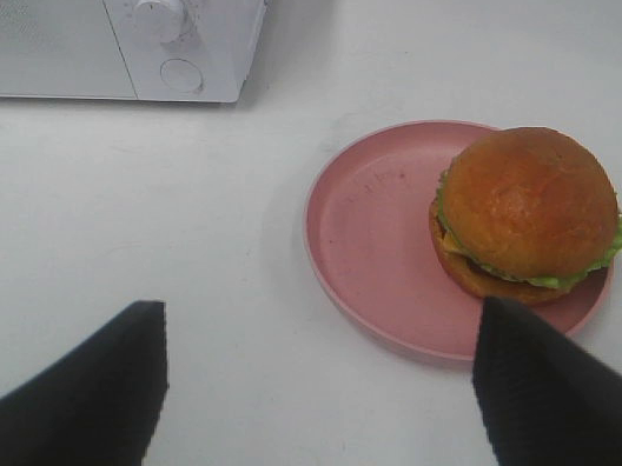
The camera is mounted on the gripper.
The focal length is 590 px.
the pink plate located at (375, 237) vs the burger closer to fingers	the burger
